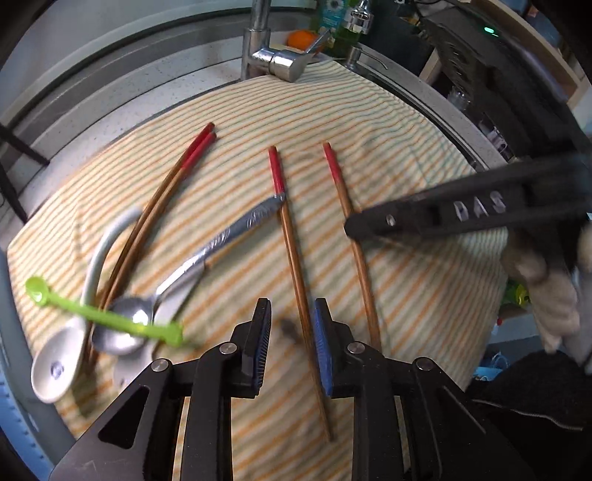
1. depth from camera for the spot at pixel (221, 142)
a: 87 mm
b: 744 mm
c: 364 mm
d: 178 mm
d
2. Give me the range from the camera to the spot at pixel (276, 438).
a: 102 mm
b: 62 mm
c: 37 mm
a
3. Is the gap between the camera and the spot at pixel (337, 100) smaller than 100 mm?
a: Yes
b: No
b
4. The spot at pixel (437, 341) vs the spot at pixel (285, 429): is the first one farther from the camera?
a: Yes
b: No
a
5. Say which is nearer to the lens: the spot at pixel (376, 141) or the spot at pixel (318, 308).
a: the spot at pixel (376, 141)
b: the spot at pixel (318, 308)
b
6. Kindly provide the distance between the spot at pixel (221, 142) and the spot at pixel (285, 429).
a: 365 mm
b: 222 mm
b
